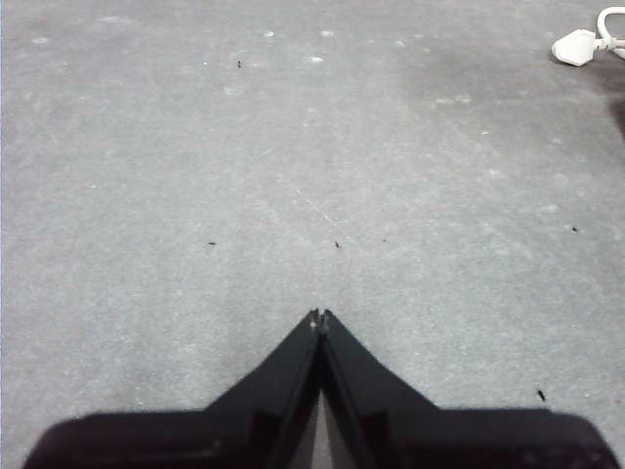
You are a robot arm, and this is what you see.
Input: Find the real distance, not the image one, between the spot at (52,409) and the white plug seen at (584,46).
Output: 524 mm
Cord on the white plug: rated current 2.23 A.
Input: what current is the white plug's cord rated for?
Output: The cord is rated for 2.23 A.
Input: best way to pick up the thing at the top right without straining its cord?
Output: Grip the rigid body, not the cord.
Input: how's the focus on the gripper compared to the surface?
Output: Gripper is blurry, surface is sharper.
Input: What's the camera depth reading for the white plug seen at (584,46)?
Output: 443 mm
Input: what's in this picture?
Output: A mostly empty, scuffed grey surface with a few dark specks, a white plug with a cord at the top right, and dark gripper fingers at the bottom.
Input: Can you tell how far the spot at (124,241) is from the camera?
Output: 254 mm
